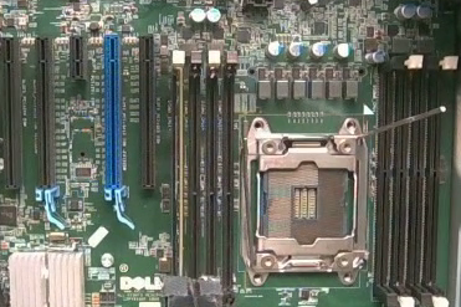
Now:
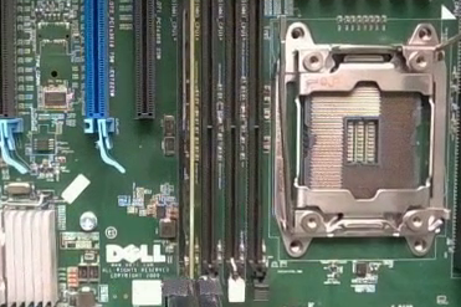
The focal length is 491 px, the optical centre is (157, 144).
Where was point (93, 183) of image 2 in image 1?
[111, 232]
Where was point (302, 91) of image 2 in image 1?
[261, 168]
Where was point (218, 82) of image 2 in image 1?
[201, 160]
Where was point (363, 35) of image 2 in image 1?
[306, 126]
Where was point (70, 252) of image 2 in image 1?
[94, 282]
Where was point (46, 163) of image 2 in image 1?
[77, 218]
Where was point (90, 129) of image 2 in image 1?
[109, 197]
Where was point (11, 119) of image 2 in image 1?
[52, 189]
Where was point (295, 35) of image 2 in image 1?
[257, 126]
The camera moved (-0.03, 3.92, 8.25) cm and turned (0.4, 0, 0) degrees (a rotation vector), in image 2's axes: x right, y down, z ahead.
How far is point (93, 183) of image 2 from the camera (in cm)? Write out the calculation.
Match in image 1: (111, 232)
Lens distortion: small
With the camera's turn undone = (111, 232) rotated by (-0.4, 0, 0) degrees = (111, 236)
Shift in y = 236 - 183 = 53 px
Pixels from centre = 236 - 144 = 92 px
Depth = (focal length × move down - pixels from centre × move ahead) / shift = (491 × 3.92 - 92 × 8.25) / 53 = (1924.72 - 759) / 53 = 1165.72 / 53 = 22.0 cm
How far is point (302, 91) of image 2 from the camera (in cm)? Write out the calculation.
Match in image 1: (261, 168)
Lens distortion: small
With the camera's turn undone = (261, 168) rotated by (-0.4, 0, 0) degrees = (261, 171)
Shift in y = 171 - 91 = 80 px
Pixels from centre = 171 - 144 = 27 px
Depth = (focal length × move down - pixels from centre × move ahead) / shift = (491 × 3.92 - 27 × 8.25) / 80 = (1924.72 - 222.75) / 80 = 1701.97 / 80 = 21.3 cm
